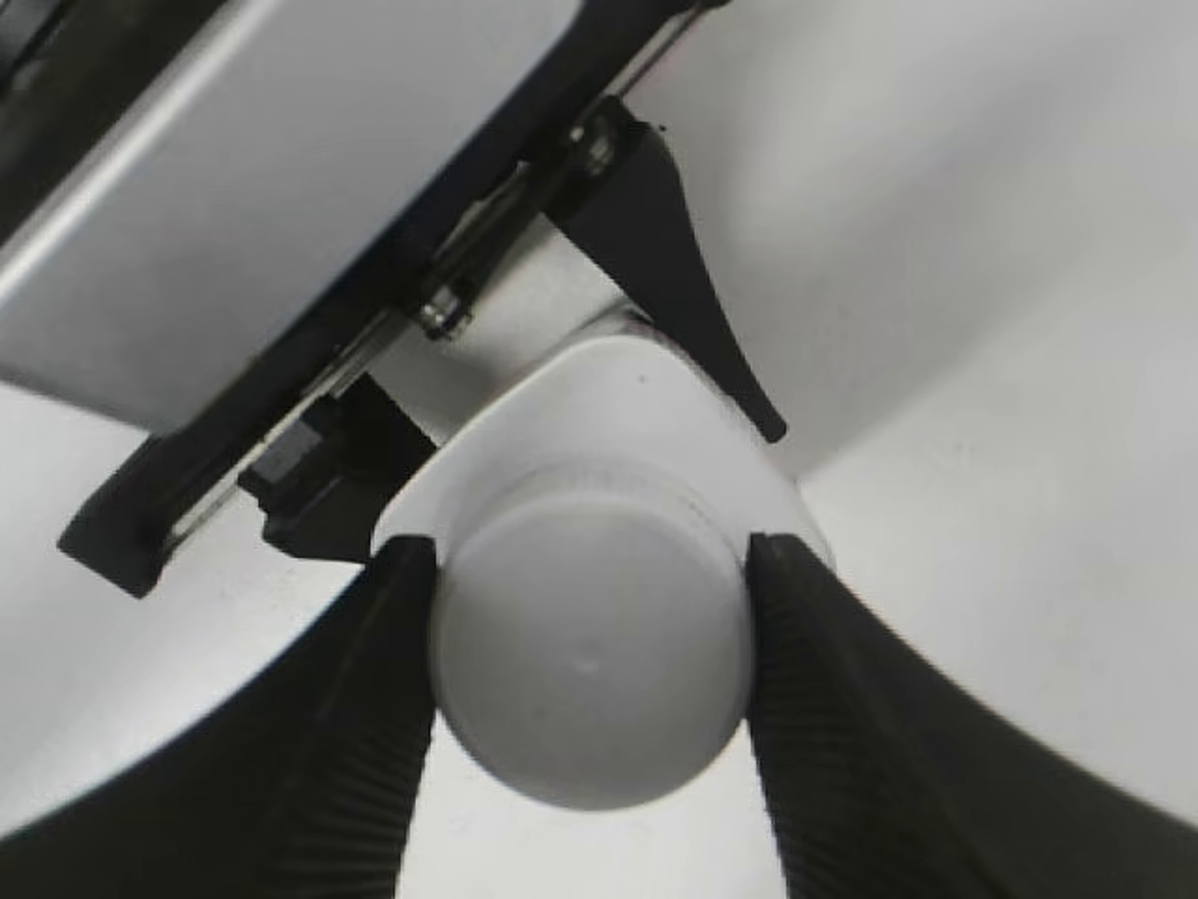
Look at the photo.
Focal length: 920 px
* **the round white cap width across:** 35 millimeters.
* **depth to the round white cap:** 102 millimeters.
